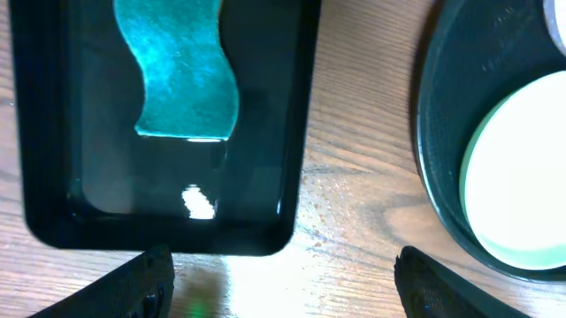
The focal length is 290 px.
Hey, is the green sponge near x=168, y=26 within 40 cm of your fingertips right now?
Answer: yes
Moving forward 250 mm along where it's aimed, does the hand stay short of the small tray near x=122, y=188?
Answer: no
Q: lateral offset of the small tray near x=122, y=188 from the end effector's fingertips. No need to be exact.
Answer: 5 in left
